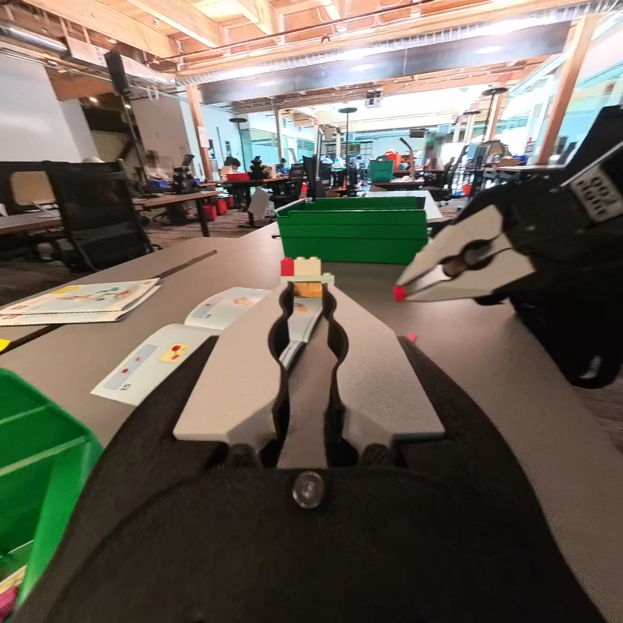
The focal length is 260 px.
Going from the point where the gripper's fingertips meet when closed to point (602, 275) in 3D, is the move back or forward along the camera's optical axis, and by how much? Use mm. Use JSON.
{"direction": "forward", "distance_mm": 80}

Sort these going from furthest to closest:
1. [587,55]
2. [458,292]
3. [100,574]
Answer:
1. [587,55]
2. [458,292]
3. [100,574]

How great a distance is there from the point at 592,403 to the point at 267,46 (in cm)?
686.1

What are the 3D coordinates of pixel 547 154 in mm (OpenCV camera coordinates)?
(4132, -2748, 4569)

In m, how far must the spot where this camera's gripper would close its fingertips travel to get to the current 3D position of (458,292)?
0.126

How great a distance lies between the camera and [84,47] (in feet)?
14.041

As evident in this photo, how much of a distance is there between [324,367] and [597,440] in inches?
8.07

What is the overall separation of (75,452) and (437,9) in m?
6.689

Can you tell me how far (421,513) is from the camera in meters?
0.047

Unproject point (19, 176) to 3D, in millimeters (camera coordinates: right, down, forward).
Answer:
(-1980, -919, 1773)

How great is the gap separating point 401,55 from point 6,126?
7.109 meters

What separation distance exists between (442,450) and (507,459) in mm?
14

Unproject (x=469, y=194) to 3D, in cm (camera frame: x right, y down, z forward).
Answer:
(297.9, -220.8, 493.3)

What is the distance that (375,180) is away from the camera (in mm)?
3691

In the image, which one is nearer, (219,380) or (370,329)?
(219,380)

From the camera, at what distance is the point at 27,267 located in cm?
315.3

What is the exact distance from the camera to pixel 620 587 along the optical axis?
0.120m

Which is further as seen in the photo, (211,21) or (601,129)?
(211,21)

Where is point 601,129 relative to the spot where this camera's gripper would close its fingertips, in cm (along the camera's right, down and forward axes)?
(79.0, -48.1, 56.1)

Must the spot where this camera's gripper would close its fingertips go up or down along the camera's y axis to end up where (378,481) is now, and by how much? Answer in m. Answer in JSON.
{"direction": "down", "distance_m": 0.049}

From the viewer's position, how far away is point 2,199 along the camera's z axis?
5.795ft

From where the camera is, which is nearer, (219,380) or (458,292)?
(219,380)

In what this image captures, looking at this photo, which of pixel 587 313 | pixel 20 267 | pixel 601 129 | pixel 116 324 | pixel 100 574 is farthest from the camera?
pixel 20 267

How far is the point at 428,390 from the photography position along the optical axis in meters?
0.075

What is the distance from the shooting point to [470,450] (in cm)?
6.1

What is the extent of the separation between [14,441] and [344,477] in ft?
0.558

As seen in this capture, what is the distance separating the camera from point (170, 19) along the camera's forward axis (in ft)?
13.320
